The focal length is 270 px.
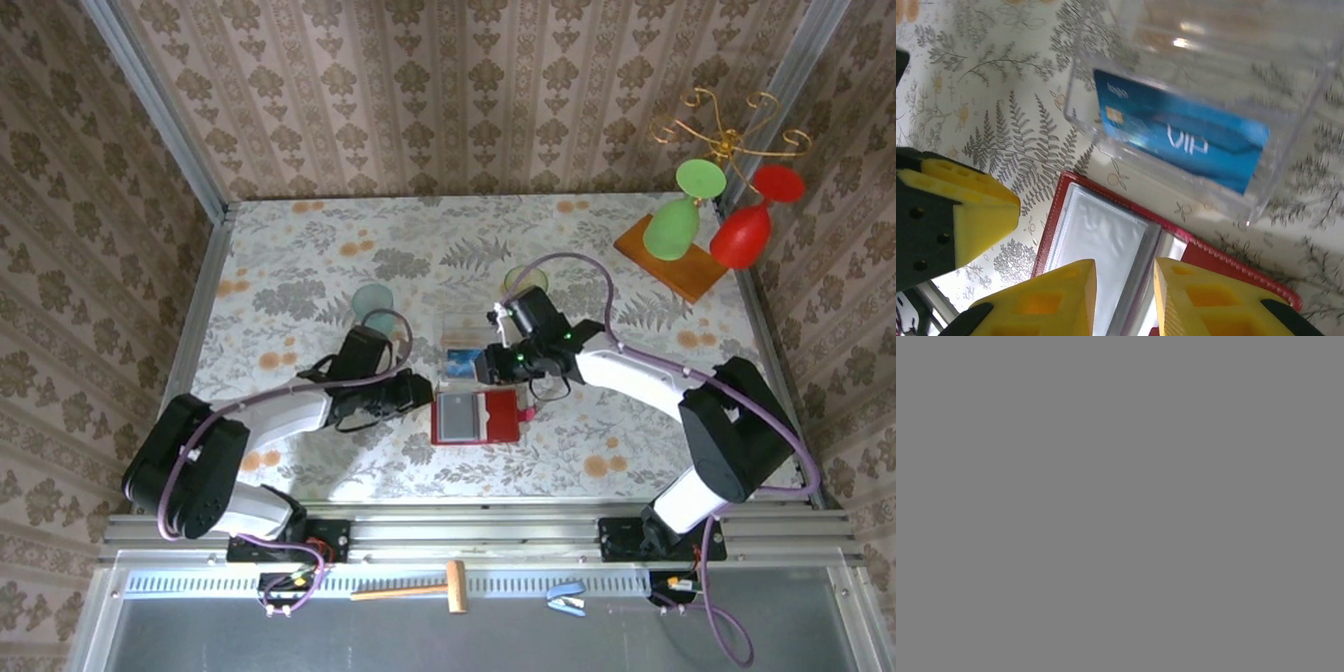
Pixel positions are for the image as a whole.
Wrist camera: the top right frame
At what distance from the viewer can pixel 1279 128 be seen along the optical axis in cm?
13.4

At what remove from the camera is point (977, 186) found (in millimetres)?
167

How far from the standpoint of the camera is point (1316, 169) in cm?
12.7

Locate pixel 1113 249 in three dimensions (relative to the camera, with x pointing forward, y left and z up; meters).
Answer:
(0.170, 0.005, -0.051)

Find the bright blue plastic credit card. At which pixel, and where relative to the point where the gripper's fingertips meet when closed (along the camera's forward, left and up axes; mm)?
(1190, 140), offset (31, -30, 48)

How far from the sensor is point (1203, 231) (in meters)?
0.154

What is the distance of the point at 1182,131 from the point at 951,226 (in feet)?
0.399

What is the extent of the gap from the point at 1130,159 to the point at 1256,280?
0.315 ft

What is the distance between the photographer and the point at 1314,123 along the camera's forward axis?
0.417 ft

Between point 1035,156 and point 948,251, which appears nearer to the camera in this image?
point 948,251

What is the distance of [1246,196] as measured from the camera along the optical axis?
0.142m

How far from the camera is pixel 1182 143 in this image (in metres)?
0.129

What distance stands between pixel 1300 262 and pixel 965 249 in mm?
168

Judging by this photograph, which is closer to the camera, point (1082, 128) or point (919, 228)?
point (919, 228)

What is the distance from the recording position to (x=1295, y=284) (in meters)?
0.132

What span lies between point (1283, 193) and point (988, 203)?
0.155 metres

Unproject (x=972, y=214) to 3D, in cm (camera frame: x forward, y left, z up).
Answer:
(13.9, 7.7, -2.4)

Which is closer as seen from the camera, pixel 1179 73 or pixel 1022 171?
pixel 1179 73
